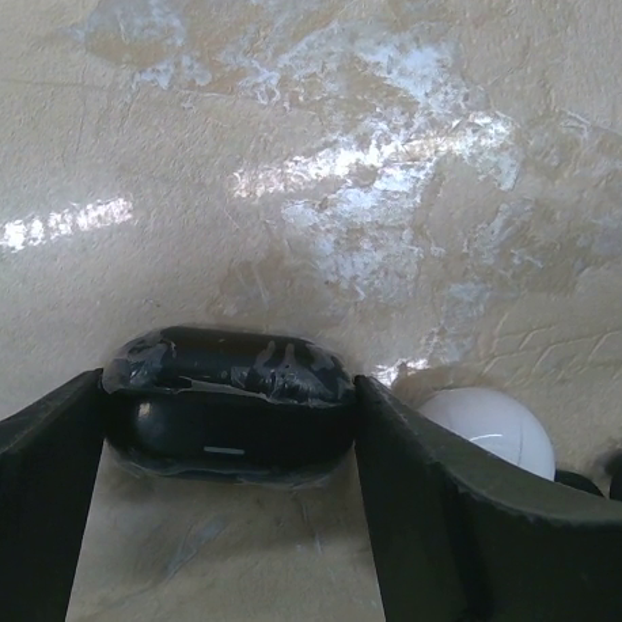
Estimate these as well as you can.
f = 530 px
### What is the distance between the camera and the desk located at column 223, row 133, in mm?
The depth is 147 millimeters.

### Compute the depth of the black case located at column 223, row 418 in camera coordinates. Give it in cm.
The black case located at column 223, row 418 sits about 12.4 centimeters away.

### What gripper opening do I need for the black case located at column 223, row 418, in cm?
The black case located at column 223, row 418: about 3.7 centimeters.

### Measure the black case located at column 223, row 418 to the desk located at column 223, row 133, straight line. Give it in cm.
Roughly 7.7 centimeters in a straight line.

